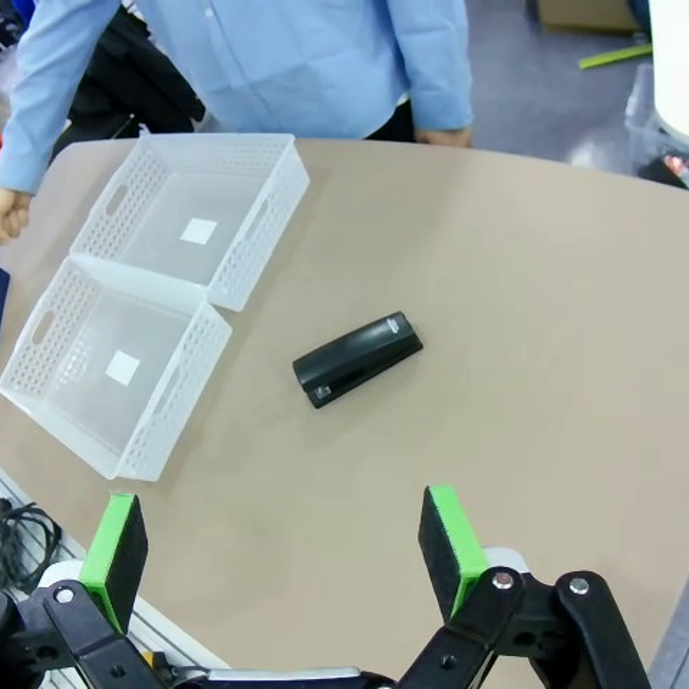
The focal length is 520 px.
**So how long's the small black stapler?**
4.3 in.

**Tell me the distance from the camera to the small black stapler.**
18.1 in.

